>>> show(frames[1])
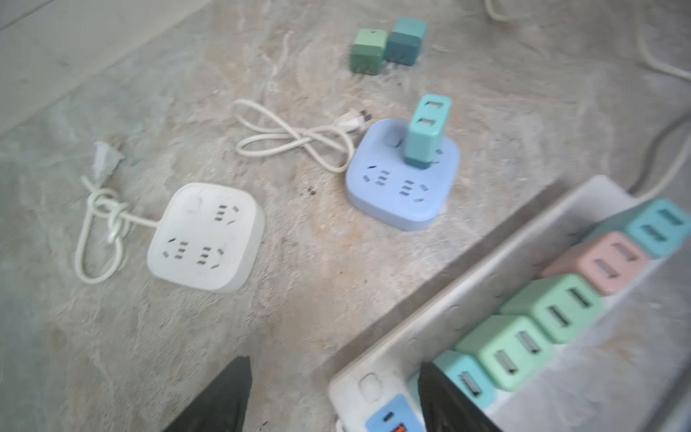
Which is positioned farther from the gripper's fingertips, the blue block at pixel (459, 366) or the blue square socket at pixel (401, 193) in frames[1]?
The blue square socket

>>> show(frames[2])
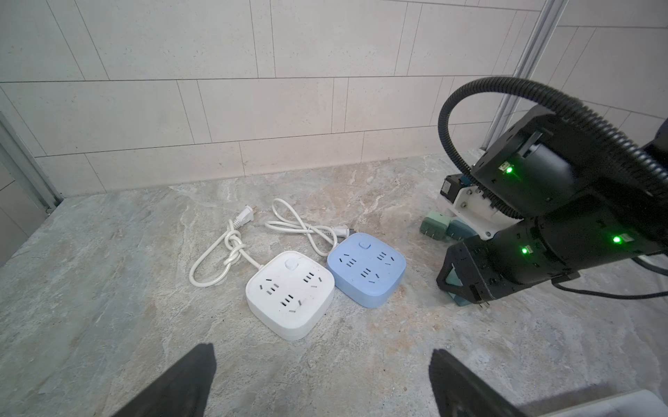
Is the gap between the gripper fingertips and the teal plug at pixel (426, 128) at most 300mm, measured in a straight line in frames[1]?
Yes

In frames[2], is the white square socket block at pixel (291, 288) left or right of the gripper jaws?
Left

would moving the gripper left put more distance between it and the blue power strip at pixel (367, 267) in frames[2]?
Yes

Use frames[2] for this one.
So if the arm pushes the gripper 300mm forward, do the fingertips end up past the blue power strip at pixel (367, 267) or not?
Yes

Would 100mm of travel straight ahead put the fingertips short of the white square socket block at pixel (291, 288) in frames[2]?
Yes

